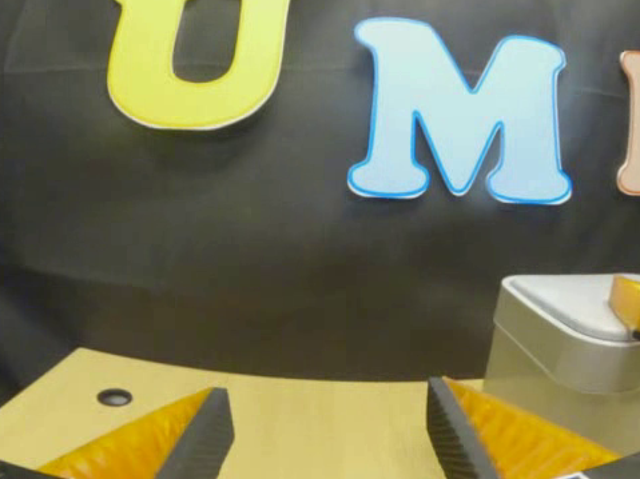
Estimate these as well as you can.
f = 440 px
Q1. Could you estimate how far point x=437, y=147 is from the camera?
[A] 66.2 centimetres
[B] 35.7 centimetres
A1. A

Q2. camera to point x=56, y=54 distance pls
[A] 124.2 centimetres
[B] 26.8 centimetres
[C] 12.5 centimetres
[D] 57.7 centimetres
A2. D

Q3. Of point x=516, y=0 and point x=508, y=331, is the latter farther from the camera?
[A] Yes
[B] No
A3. B

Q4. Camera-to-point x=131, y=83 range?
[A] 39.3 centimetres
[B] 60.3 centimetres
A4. B

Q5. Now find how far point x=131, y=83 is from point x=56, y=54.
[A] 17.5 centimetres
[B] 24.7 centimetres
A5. A

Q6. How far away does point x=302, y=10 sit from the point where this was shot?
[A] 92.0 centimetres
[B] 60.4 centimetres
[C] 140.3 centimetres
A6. B

